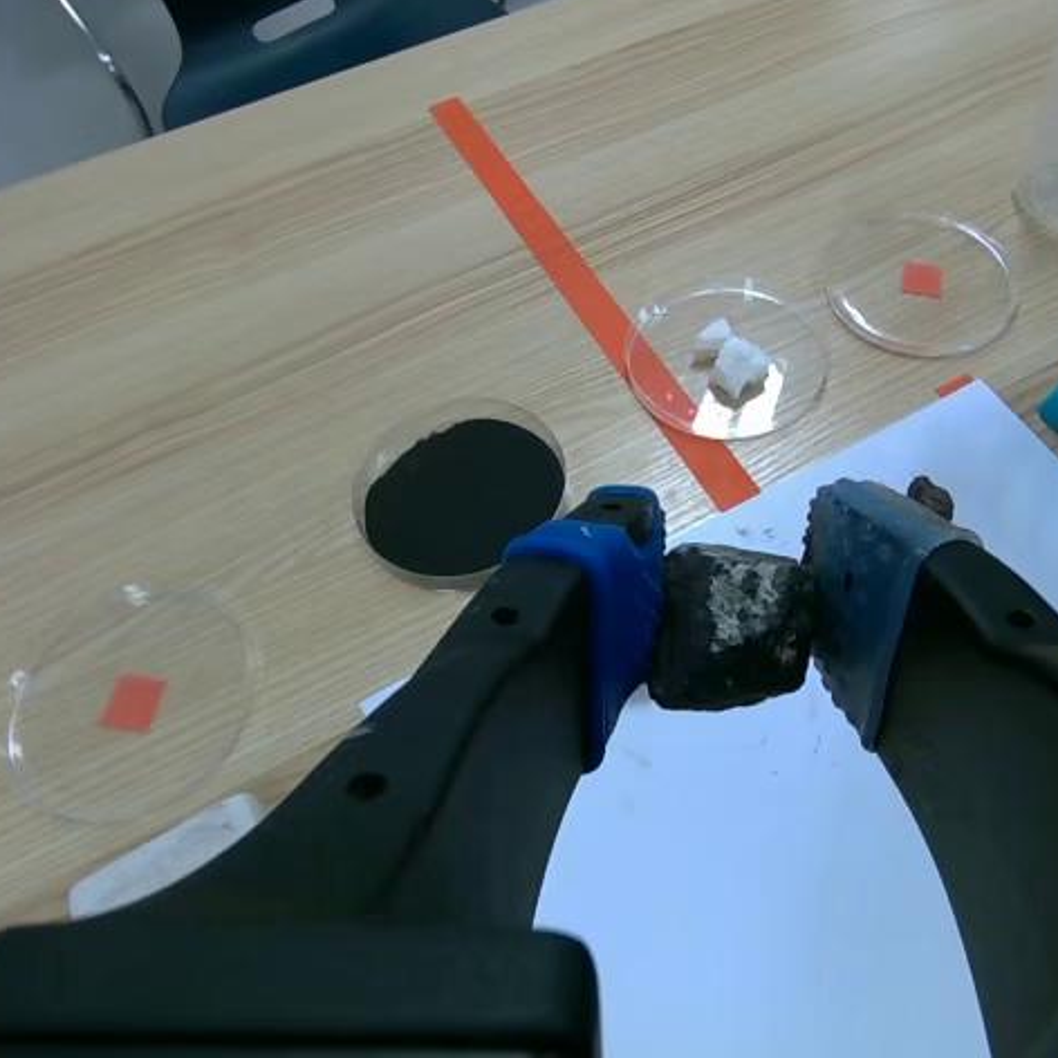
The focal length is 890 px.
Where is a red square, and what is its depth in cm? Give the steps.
Location: (137, 698)
Opposite edges: (125, 729), (144, 676)
Size in the image = √((144 − 125)² + (729 − 676)²) = 56 px
Actual size ≈ 2.0 cm
Distance from the camera = focal length × actual size ÷ size in the image = 890 × 2.0 ÷ 56 = 31.8 cm
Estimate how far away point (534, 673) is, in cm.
9.8
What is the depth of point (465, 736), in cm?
8.3
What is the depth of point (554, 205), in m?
0.469
